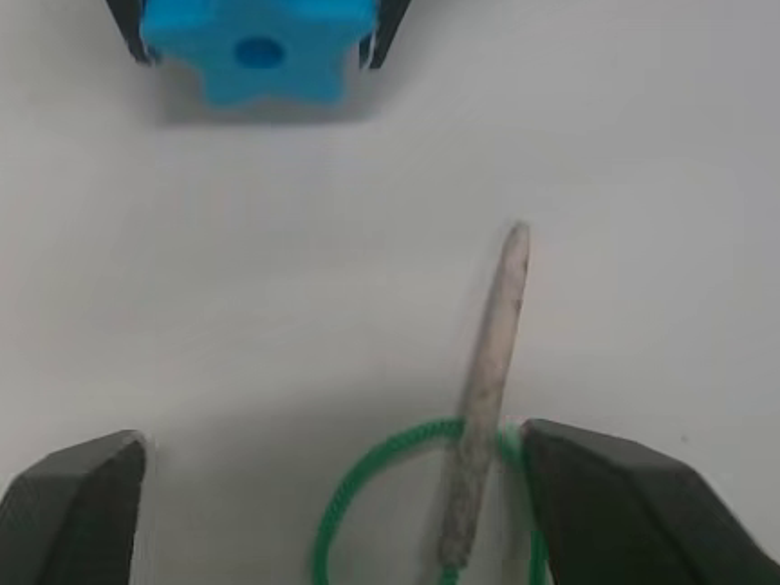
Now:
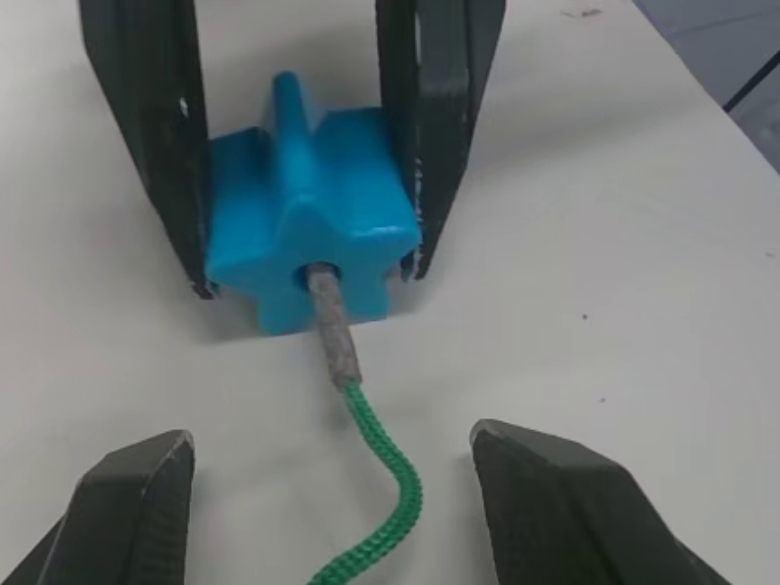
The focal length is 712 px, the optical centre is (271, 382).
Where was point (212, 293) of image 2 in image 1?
moved
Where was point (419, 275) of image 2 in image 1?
moved
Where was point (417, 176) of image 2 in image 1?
moved
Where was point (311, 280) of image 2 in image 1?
moved
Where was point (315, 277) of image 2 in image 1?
moved
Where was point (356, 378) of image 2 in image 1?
moved
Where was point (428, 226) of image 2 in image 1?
moved
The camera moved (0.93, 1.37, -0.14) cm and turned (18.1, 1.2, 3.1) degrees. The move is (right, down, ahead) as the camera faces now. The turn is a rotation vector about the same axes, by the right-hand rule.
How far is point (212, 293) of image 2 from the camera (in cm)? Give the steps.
Same point in image 1: it moved, so can't triangulate
Depth ~ 11.7 cm
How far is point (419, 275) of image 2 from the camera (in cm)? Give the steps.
Same point in image 1: it moved, so can't triangulate
Depth ~ 11.3 cm
